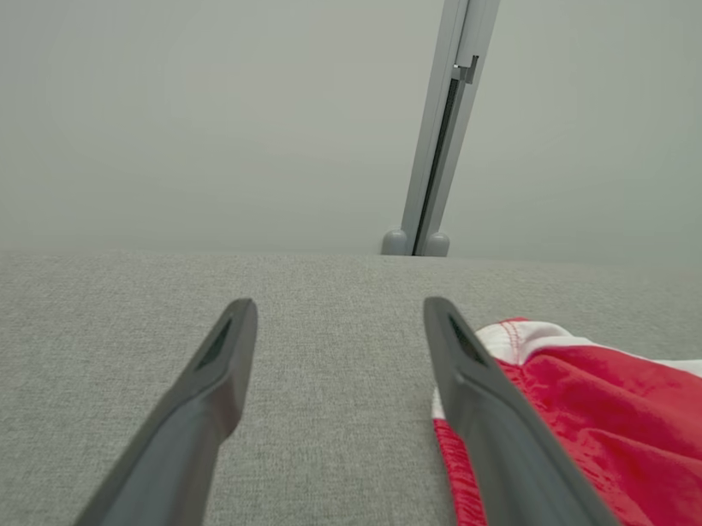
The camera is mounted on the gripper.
Determine the distance from the waistband seen at (658, 449) to the surface at (272, 262).

The distance is about 267 mm.

Give me the depth of the waistband seen at (658, 449).

Depth: 161 mm.

Distance, the surface at (92, 339) to the surface at (514, 17)?

I get 588 mm.

Now find how far the surface at (267, 517) is from the surface at (633, 428).

That's roughly 156 mm.

